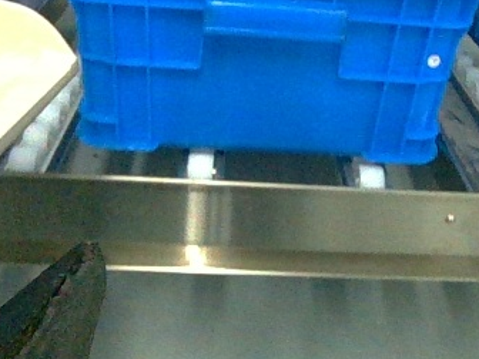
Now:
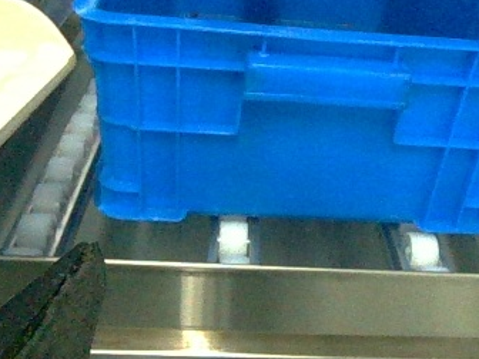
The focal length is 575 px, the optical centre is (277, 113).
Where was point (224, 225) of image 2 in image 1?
[193, 156]
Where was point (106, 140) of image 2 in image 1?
[86, 77]
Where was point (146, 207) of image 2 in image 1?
[122, 137]
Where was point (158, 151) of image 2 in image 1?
[132, 85]
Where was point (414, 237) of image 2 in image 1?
[363, 168]
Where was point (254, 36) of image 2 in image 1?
out of view
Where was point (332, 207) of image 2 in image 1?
[288, 139]
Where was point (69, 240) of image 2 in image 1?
[54, 169]
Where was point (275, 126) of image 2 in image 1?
[233, 60]
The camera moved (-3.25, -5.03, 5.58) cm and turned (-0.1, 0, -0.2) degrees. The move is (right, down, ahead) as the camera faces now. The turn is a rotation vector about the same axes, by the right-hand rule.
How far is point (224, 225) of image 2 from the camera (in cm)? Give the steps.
Same point in image 1: (193, 156)
Lens distortion: small
Corrected for the turn = (193, 156) rotated by (0.1, 0, 0.2) degrees = (193, 155)
Parallax in y = 155 - 225 = -70 px
Pixels from centre = 155 - 113 = 42 px
Depth = (focal length × move down - pixels from centre × move ahead) / parallax = (575 × (-5.03) - 42 × 5.58) / (-70) = (-2892.25 - 234.36) / (-70) = -3126.61 / (-70) = 44.7 cm
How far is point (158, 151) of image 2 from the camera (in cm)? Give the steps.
Same point in image 1: (132, 85)
Lens distortion: small
Corrected for the turn = (132, 85) rotated by (0.1, 0, 0.2) degrees = (132, 83)
Parallax in y = 83 - 151 = -68 px
Pixels from centre = 83 - 113 = -30 px
Depth = (focal length × move down - pixels from centre × move ahead) / parallax = (575 × (-5.03) - (-30) × 5.58) / (-68) = (-2892.25 - (-167.4)) / (-68) = -2724.85 / (-68) = 40.1 cm
